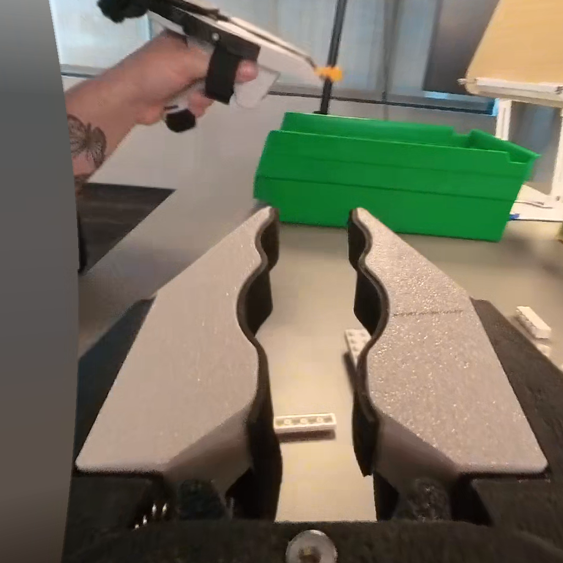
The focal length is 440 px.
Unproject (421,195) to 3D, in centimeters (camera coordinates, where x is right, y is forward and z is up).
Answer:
(15.2, 46.3, 9.6)

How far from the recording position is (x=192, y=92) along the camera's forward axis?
40.6 centimetres

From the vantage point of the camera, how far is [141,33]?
2794 millimetres

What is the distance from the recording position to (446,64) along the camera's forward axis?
4.628ft

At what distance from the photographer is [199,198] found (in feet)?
1.853

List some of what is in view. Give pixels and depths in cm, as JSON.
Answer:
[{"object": "white strip", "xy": [303, 422], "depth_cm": 22.3}, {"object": "bin", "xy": [386, 191], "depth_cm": 46.4}]

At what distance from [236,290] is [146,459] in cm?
4.0

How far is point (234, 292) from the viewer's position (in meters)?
0.099

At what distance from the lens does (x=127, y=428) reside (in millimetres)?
73

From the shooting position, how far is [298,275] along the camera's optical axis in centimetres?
38.1

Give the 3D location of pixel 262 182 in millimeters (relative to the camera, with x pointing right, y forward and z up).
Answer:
(-19, 474, 109)

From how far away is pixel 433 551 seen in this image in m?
0.052
